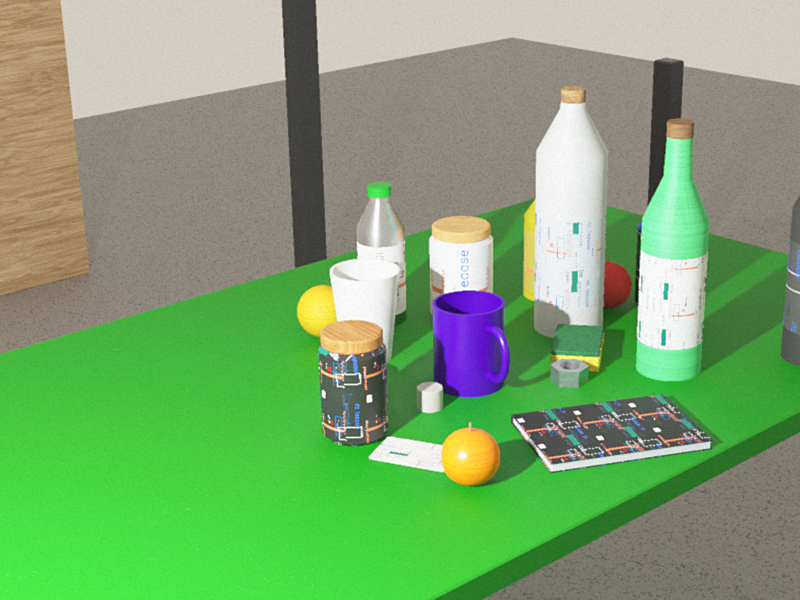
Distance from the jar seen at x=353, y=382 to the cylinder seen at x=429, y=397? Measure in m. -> 0.13 m.
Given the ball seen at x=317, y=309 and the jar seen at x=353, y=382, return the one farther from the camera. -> The ball.
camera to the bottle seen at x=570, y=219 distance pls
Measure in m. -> 1.70 m.
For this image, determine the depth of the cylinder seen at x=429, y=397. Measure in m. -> 1.56 m.
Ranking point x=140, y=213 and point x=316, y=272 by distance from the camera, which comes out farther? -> Point x=140, y=213.
